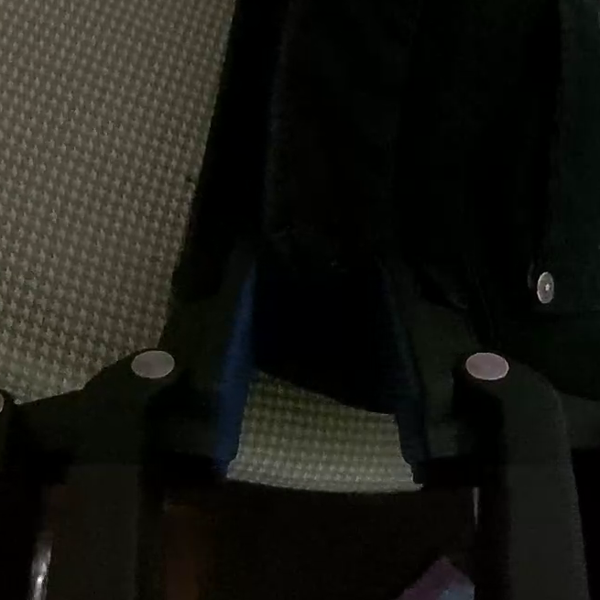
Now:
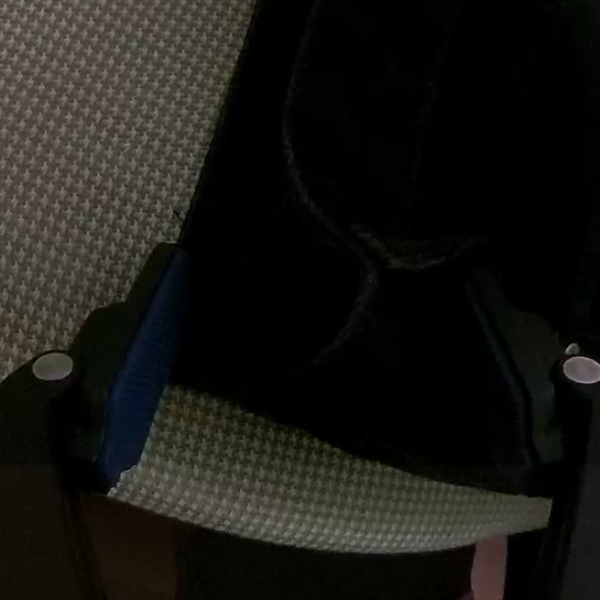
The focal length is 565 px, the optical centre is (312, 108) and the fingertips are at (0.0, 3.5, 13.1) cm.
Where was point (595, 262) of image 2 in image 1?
[565, 210]
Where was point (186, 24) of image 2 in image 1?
[173, 21]
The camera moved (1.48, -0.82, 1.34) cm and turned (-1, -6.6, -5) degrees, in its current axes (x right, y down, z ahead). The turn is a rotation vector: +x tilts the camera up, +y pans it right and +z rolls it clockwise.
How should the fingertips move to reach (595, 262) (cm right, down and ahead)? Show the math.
Same point in image 1: (565, 210)
Lens distortion: too large to triangulate
Estimated depth ≈ 14.3 cm
Right of the camera ≈ 8.1 cm
Down from the camera ≈ 4.4 cm
Offset = (right, down, depth) - fingertips = (8.1, 4.4, 14.3) - (0.0, 3.5, 13.1) = (8.1, 0.9, 1.2) cm
If I closed now, would that point be between the fingertips? no
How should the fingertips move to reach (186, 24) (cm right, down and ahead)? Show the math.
Same point in image 1: (173, 21)
Lens distortion: small
With the camera's turn undone = (173, 21) rotated by (1, 6.6, 5) degrees = (248, 4)
Shift in x = 248 - 186 = 62 px
Pixels from centre = 248 - 312 = -64 px
Depth = (focal length × move right - pixels from centre × move ahead) / shift = (565 × 1.48 - (-64) × 1.34) / 62 = (836.2 - (-85.76)) / 62 = 921.96 / 62 = 14.9 cm
Right of the camera = (x - centre x) × depth / focal length = (186 - 312) × 14.9 / 565 = -3.3 cm
Down from the camera = (y - centre y) × depth / focal length = (24 - 108) × 14.9 / 565 = -2.2 cm
Offset = (right, down, depth) - fingertips = (-3.3, -2.2, 14.9) - (0.0, 3.5, 13.1) = (-3.3, -5.7, 1.8) cm
If I closed now, would that point be between the fingertips? no
